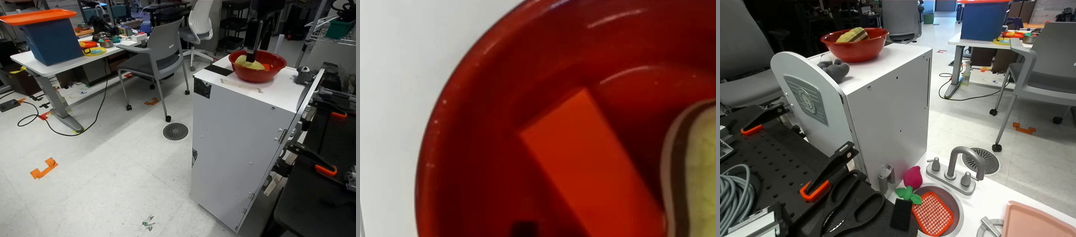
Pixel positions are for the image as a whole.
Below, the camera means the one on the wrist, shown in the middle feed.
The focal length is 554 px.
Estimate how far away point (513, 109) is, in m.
0.20
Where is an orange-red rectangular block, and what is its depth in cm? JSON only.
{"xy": [593, 192], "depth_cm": 20.1}
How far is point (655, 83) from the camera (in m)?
0.21
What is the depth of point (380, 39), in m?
0.21
